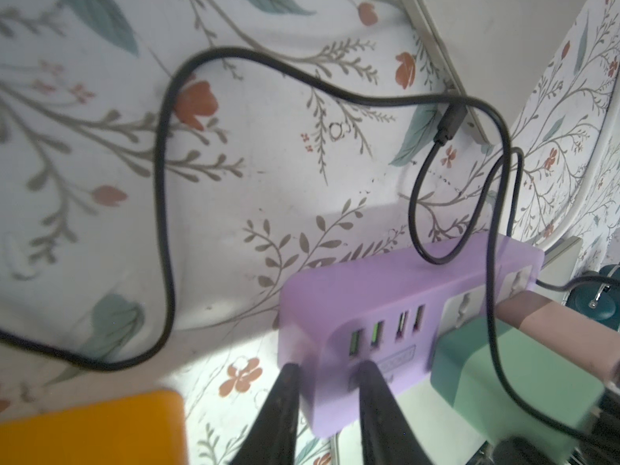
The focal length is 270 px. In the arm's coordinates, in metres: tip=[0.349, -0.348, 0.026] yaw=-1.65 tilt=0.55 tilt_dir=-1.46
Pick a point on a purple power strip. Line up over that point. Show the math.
Purple power strip: pixel (347, 297)
Going straight down, the gripper lands at: (336, 375)
Offset right in the image ≈ 0.006 m
Offset up in the image ≈ 0.028 m
Image right, in the arm's axes = (cos(yaw), sin(yaw)) = (cos(-1.65), sin(-1.65)) = (-0.079, -0.997)
Image up, in the arm's axes = (-sin(yaw), cos(yaw)) = (0.997, -0.079)
Move = offset right × image right + offset up × image up = 0.006 × (-0.079, -0.997) + 0.028 × (0.997, -0.079) = (0.027, -0.008) m
Goal = tip + move = (0.349, -0.348) + (0.027, -0.008) = (0.376, -0.356) m
Distance to move = √(0.027² + (-0.008)²) = 0.028 m
Already lined up (within 0.02 m)? 0.028 ≥ 0.02, so no
